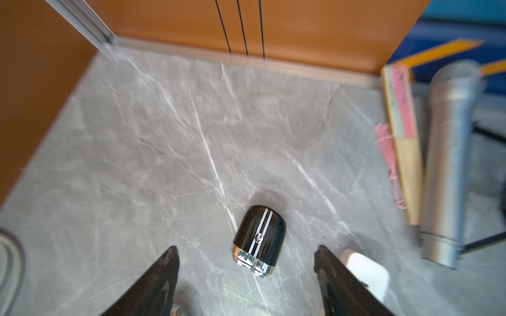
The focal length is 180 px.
What is the fingertip distance to the shaver near 258,235 (inches)?
Answer:
4.9 in
What is the fingertip distance to the silver mic near 448,164 (inches)?
Answer:
10.0 in
